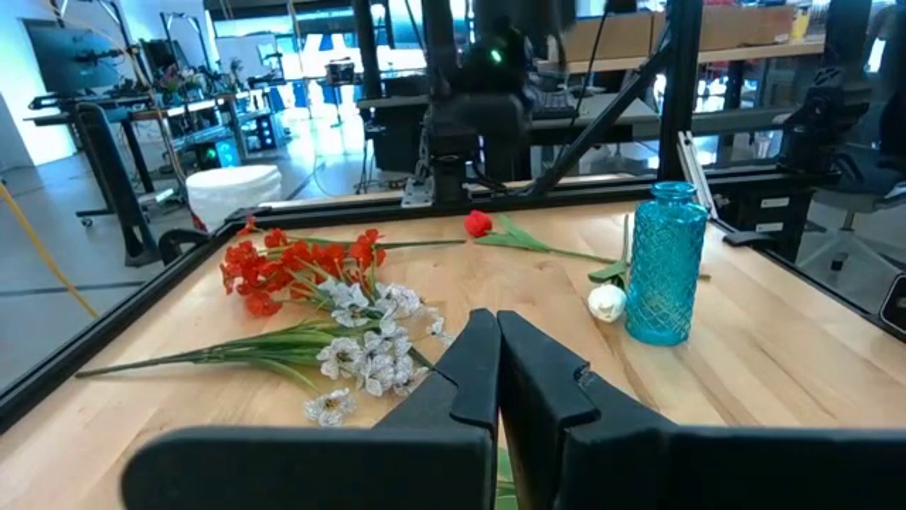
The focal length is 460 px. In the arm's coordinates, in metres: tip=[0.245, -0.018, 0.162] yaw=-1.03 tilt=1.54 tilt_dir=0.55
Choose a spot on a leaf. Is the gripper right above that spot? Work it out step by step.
Leaf: pixel (615, 269)
Where the gripper would land: below the image
Offset right in the image ≈ 0.152 m
Offset up in the image ≈ 0.382 m
Image right, in the arm's axes = (cos(yaw), sin(yaw)) = (cos(-1.03), sin(-1.03)) = (0.515, -0.857)
Image up, in the arm's axes = (-sin(yaw), cos(yaw)) = (0.857, 0.515)
Move = offset right * image right + offset up * image up = 0.152 * (0.515, -0.857) + 0.382 * (0.857, 0.515) = (0.406, 0.066) m
Target = tip + move = (0.245, -0.018) + (0.406, 0.066) = (0.651, 0.048) m
Distance to move = sqrt(0.406^2 + 0.066^2) = 0.411 m
Lined up (within 0.02 m)? 0.411 >= 0.02, so no
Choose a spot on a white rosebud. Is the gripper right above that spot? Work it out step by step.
White rosebud: pixel (609, 296)
Where the gripper would land: below the image
Offset right in the image ≈ 0.120 m
Offset up in the image ≈ 0.298 m
Image right, in the arm's axes = (cos(yaw), sin(yaw)) = (cos(-1.03), sin(-1.03)) = (0.515, -0.857)
Image up, in the arm's axes = (-sin(yaw), cos(yaw)) = (0.857, 0.515)
Move = offset right * image right + offset up * image up = 0.120 * (0.515, -0.857) + 0.298 * (0.857, 0.515) = (0.317, 0.051) m
Target = tip + move = (0.245, -0.018) + (0.317, 0.051) = (0.562, 0.033) m
Distance to move = sqrt(0.317^2 + 0.051^2) = 0.321 m
Lined up (within 0.02 m)? 0.321 >= 0.02, so no
